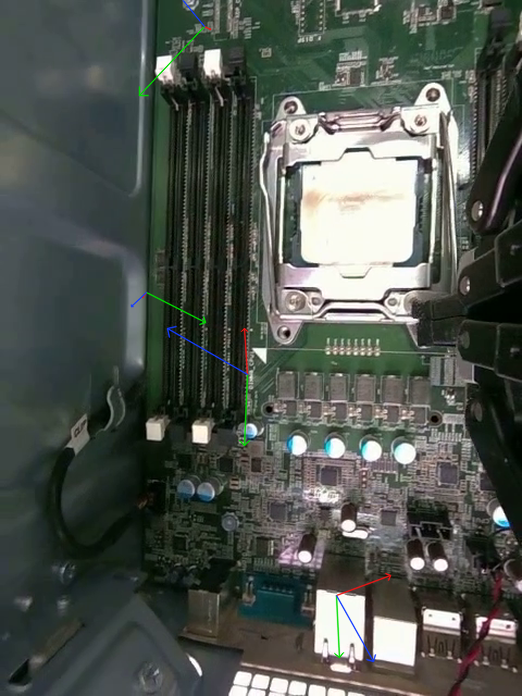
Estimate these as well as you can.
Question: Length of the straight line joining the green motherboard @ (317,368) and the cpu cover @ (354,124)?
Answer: 9.7 centimetres

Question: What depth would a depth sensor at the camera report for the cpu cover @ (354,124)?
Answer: 16.8 centimetres

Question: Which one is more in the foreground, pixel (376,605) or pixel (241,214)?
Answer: pixel (376,605)

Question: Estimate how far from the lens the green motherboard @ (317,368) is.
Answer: 17.7 centimetres

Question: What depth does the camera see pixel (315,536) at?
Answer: 17.7 centimetres

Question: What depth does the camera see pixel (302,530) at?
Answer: 17.8 centimetres

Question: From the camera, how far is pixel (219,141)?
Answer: 18.3 centimetres

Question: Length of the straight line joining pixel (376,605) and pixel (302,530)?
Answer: 3.9 centimetres

